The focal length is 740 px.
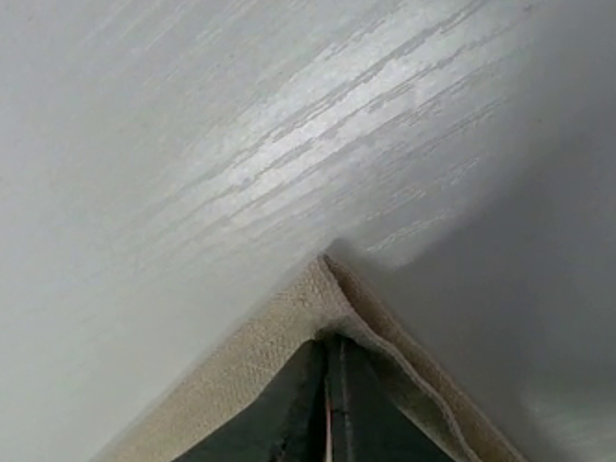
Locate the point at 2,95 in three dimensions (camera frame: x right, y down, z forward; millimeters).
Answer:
(-64, -28, 159)

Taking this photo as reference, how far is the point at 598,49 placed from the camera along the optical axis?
4.27 inches

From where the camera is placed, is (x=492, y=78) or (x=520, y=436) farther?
(x=520, y=436)

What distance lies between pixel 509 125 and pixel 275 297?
59 mm

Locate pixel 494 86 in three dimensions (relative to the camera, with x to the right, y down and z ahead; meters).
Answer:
(0.030, -0.023, 0.117)

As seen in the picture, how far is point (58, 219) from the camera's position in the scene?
166 millimetres

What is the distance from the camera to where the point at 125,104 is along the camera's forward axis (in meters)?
0.147

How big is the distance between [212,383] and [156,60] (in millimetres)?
72

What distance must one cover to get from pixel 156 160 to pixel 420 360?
66 millimetres

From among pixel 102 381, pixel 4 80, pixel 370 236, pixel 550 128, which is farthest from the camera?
pixel 102 381

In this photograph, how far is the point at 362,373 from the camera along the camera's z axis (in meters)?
0.119

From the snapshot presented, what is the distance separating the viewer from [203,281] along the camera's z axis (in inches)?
6.17

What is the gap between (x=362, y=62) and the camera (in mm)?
124

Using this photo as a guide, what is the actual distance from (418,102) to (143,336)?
8.6 cm

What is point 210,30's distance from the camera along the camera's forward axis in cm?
13.3

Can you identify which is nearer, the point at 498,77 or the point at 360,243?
the point at 498,77

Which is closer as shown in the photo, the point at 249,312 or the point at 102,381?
the point at 249,312

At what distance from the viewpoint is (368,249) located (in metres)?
0.137

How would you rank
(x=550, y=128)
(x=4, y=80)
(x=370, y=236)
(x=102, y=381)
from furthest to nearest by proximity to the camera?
1. (x=102, y=381)
2. (x=4, y=80)
3. (x=370, y=236)
4. (x=550, y=128)

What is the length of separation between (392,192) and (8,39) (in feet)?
0.276

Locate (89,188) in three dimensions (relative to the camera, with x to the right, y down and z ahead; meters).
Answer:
(-0.046, -0.009, 0.159)

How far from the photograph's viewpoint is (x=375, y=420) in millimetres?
98
